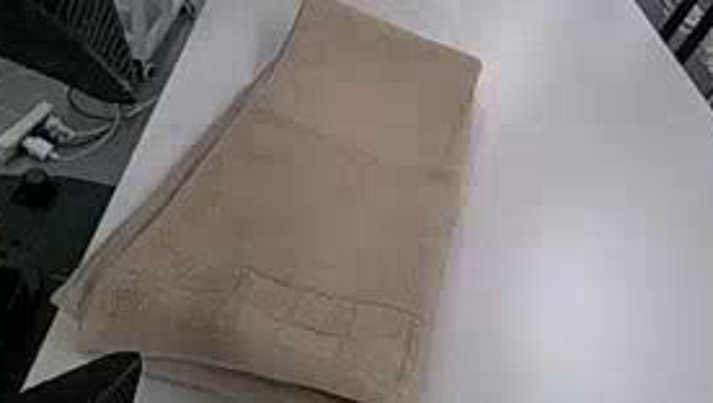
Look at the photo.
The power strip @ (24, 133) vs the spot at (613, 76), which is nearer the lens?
the spot at (613, 76)
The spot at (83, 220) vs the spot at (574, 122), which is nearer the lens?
the spot at (574, 122)
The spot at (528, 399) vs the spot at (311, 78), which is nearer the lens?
the spot at (528, 399)
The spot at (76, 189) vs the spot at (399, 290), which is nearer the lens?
the spot at (399, 290)
